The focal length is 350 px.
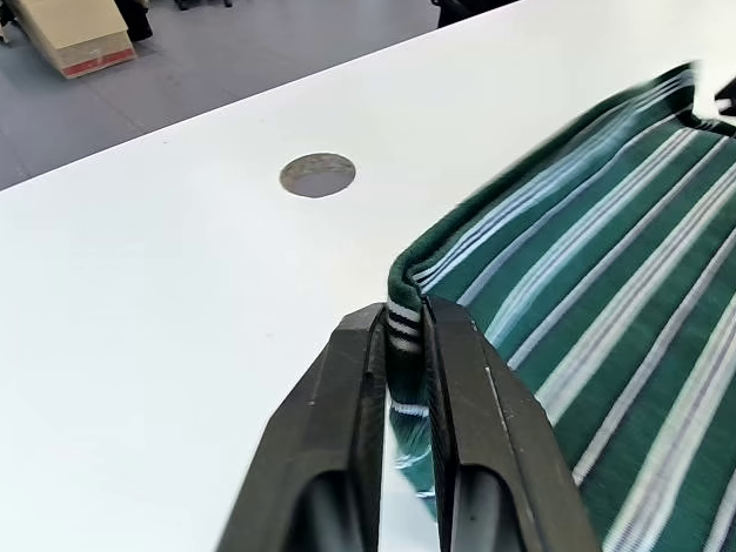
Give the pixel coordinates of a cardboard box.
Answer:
(71,29)

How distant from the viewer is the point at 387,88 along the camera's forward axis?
0.383 meters

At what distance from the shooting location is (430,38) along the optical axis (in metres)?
0.453

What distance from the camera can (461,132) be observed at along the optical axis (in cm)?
32.6

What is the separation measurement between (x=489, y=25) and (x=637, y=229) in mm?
410

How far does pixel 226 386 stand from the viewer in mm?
185

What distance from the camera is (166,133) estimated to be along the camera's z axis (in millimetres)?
349

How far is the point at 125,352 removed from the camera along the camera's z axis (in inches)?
7.91

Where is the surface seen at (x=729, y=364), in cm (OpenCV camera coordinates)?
(16.6, 4.1, 15.4)

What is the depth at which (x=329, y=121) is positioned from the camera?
0.350 m

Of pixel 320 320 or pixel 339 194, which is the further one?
pixel 339 194

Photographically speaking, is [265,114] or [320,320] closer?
[320,320]

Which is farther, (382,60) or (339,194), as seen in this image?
(382,60)

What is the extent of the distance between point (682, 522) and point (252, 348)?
203mm

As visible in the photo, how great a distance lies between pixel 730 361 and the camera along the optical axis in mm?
155

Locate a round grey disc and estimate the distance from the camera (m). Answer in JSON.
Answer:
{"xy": [319, 173], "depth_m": 0.302}

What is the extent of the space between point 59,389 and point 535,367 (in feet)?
0.783

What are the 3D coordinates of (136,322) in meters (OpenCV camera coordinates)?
(-0.136, 0.028, 0.214)

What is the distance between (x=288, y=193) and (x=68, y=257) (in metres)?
0.155
